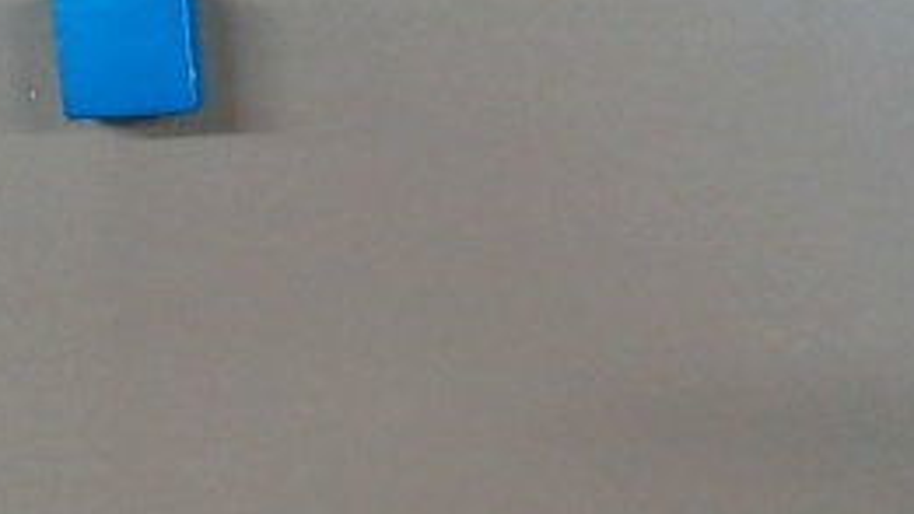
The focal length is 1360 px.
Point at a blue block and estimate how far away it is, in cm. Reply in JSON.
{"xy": [127, 33], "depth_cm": 49.1}
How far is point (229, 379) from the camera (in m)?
0.578
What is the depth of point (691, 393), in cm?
58.6
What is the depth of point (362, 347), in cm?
57.6
